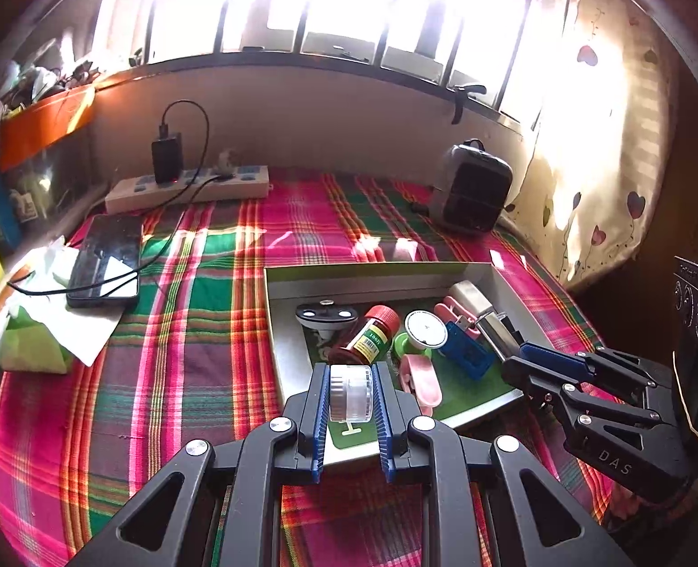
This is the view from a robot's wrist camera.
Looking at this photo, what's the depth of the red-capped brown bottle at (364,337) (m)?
0.176
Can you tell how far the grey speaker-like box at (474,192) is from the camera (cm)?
35.6
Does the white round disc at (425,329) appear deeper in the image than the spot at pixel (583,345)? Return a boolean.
false
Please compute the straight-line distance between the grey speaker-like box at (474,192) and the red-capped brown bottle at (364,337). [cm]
30.0
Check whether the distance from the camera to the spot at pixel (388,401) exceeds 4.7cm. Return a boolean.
true
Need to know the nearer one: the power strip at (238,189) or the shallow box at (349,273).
shallow box
